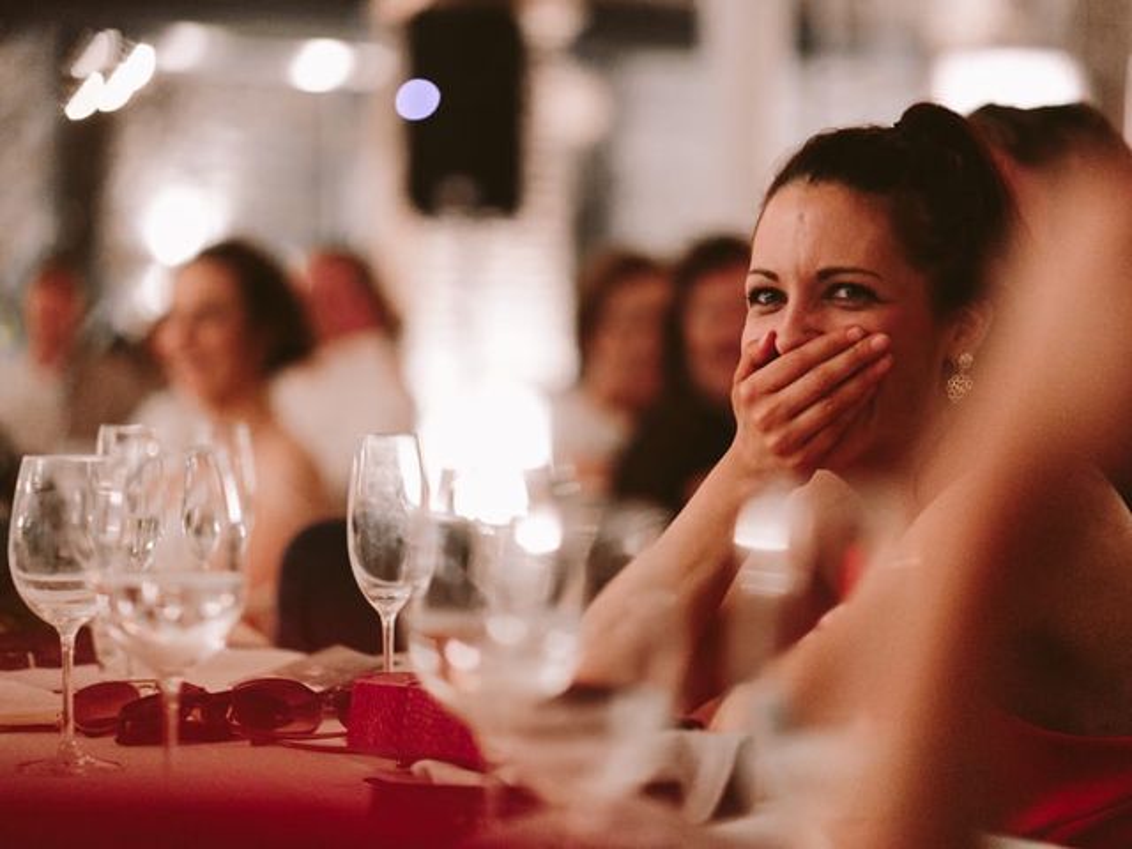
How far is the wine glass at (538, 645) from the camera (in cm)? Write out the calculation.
Edges: (480, 489), (564, 812)
True span: about 16.3 cm
Span in the image = sqrt((564 - 480)^2 + (812 - 489)^2) = 334 px
Focal length: about 2440 px
Distance from the camera = focal length * true span / span in the image = 2440 * 16.3 / 334 = 119.1 cm
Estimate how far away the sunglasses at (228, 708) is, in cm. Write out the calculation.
Edges: (75, 715), (348, 708)
True span: about 16.9 cm
Span in the image = sqrt((348 - 75)^2 + (715 - 708)^2) = 273 px
Distance from the camera = focal length * true span / span in the image = 2440 * 16.9 / 273 = 151.0 cm
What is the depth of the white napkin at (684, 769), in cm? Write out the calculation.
Edges: (423, 760), (726, 799)
True span: about 15.4 cm
Span in the image = sqrt((726 - 423)^2 + (799 - 760)^2) = 305 px
Distance from the camera = focal length * true span / span in the image = 2440 * 15.4 / 305 = 123.2 cm
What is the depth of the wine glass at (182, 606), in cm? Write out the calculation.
Edges: (170, 449), (168, 762)
True span: about 16.9 cm
Span in the image = sqrt((170 - 168)^2 + (762 - 449)^2) = 313 px
Distance from the camera = focal length * true span / span in the image = 2440 * 16.9 / 313 = 131.7 cm
